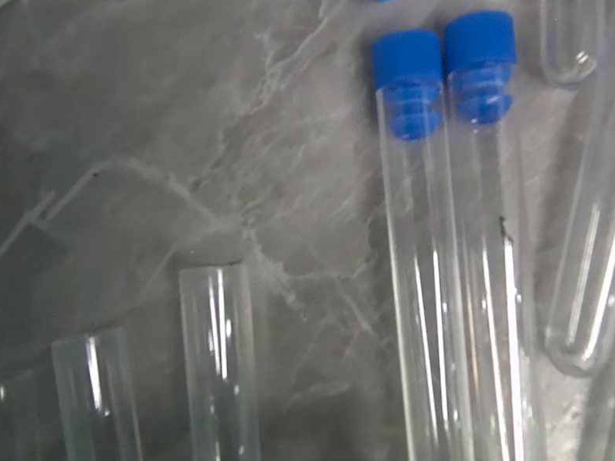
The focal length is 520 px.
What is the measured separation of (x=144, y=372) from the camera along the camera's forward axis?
0.136m

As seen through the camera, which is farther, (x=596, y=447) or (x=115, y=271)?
(x=115, y=271)

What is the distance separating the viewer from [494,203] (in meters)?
0.118

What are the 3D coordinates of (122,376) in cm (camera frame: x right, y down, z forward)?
(-4.4, 3.3, 13.7)

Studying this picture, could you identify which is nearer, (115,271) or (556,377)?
(556,377)

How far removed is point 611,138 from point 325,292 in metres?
0.075

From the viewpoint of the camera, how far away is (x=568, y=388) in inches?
4.51

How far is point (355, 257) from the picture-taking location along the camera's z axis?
125 mm

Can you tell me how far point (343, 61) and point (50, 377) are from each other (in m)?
0.103

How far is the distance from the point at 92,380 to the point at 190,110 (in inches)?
2.62

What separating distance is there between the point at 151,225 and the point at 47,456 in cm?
6.0

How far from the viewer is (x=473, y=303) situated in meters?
0.119

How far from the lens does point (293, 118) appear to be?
12.8 centimetres

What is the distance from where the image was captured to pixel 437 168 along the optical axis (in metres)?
0.121

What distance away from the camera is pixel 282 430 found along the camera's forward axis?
0.129m

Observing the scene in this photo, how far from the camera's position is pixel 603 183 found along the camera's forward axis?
112mm

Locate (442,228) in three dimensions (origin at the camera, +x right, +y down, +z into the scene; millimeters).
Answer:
(32, 0, 121)

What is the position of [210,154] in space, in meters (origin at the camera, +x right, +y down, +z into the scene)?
(-0.023, -0.017, 0.132)

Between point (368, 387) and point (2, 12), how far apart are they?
12.7 cm

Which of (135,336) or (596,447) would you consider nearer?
(596,447)

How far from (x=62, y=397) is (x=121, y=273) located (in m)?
0.032
